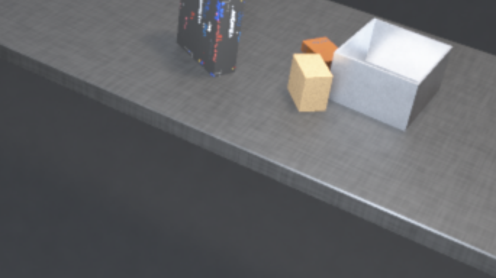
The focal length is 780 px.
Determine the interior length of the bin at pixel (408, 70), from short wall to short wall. About 138 mm.
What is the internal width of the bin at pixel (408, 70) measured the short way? About 123 mm.
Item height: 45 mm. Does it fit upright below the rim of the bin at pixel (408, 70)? Yes.
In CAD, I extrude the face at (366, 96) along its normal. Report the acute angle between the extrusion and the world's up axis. About 90°.
